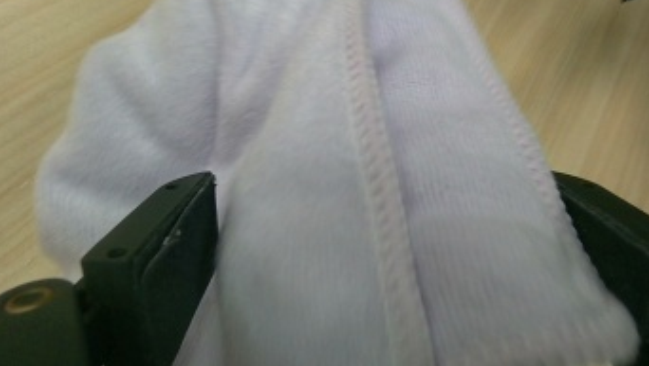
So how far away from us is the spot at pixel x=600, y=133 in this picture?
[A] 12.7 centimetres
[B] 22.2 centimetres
B
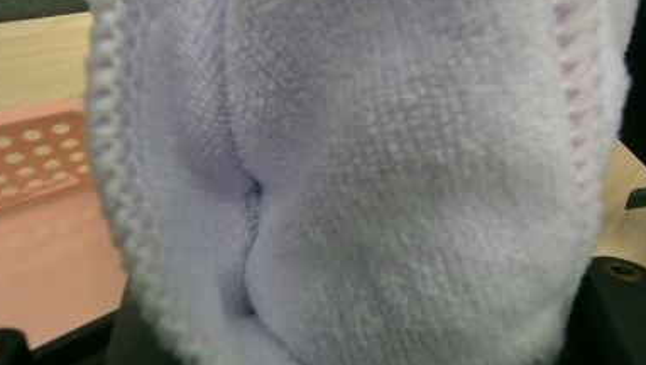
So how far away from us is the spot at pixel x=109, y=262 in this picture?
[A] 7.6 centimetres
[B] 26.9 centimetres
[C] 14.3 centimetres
B
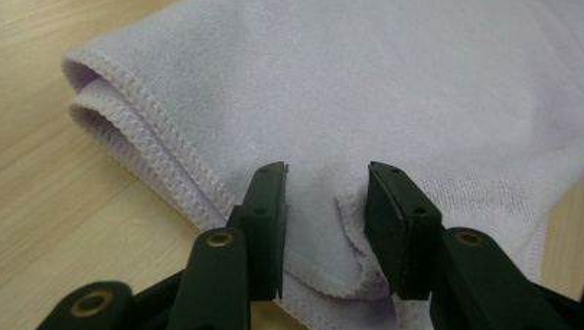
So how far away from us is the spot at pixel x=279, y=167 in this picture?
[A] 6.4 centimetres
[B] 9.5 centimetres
B
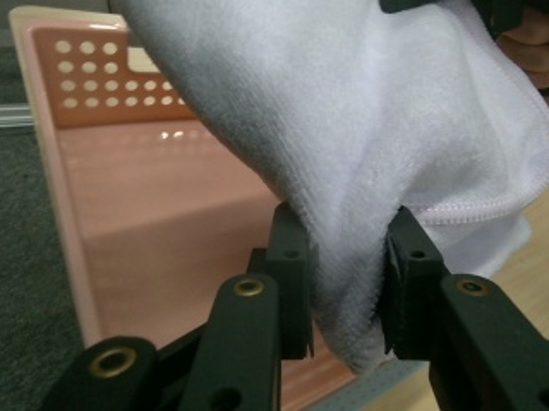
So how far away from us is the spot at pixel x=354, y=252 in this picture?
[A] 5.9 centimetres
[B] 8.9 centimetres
B
